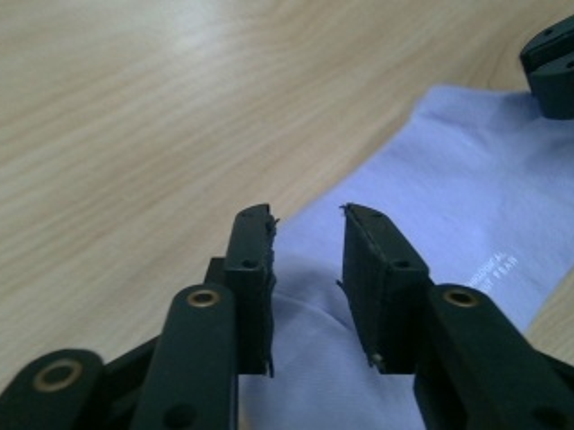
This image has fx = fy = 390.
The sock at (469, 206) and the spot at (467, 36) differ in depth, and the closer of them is the sock at (469, 206).
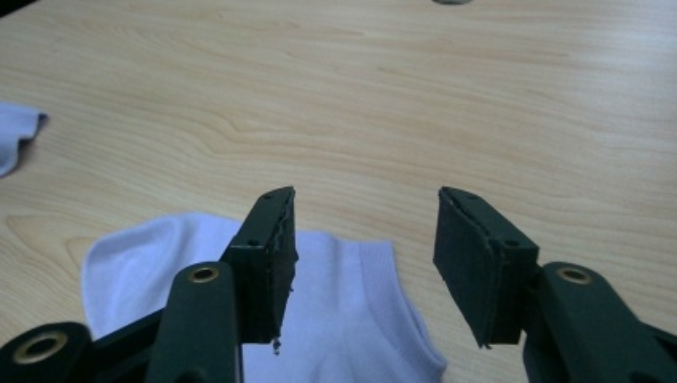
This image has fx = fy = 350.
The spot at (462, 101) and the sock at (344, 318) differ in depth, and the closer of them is the sock at (344, 318).
